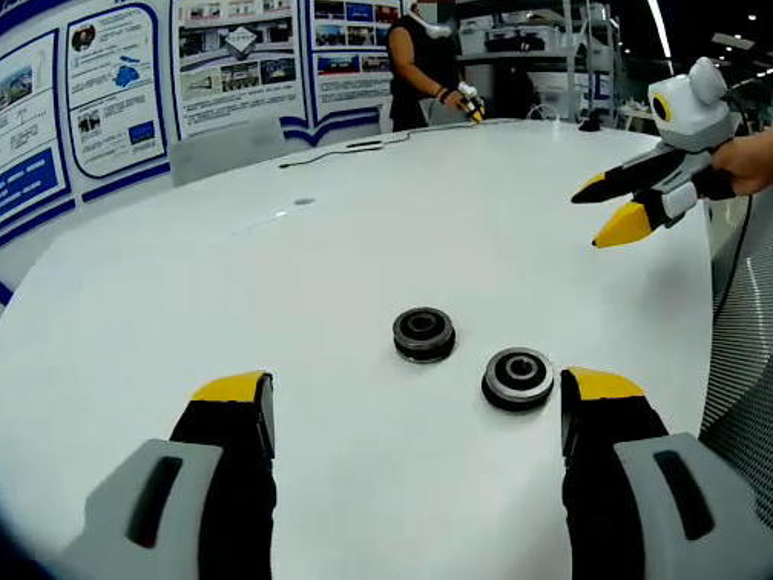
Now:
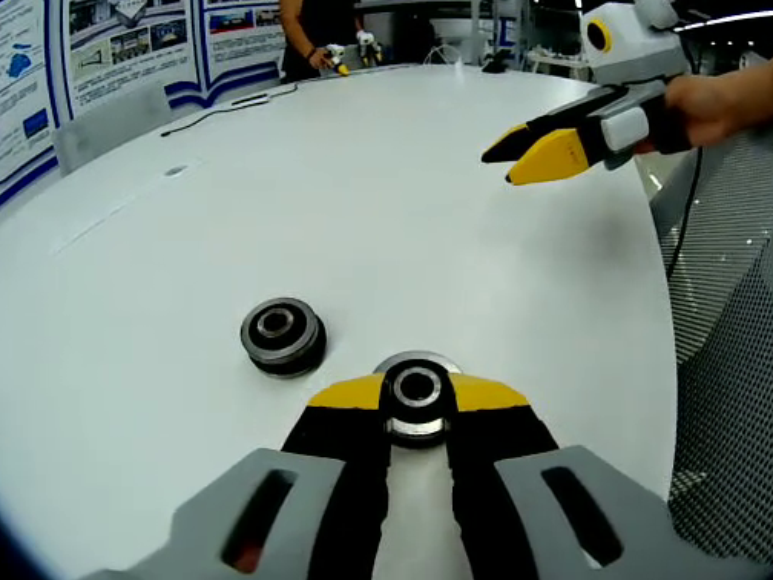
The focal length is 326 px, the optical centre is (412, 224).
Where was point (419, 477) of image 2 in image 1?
[515, 432]
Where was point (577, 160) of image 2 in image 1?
[644, 225]
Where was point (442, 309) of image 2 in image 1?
[541, 325]
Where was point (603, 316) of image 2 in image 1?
[658, 341]
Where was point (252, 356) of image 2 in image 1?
[400, 344]
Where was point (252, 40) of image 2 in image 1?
[358, 84]
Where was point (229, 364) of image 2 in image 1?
[378, 349]
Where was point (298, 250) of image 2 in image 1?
[430, 277]
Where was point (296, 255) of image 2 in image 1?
[430, 280]
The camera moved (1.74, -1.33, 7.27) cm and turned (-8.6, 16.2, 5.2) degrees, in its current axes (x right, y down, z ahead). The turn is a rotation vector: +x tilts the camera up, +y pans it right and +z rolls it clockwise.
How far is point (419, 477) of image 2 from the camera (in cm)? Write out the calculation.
In image 1: (515, 432)
Lens distortion: too large to triangulate
Estimated depth: about 10.0 cm
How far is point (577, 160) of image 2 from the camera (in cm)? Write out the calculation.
In image 1: (644, 225)
Lens distortion: too large to triangulate
Estimated depth: about 17.7 cm
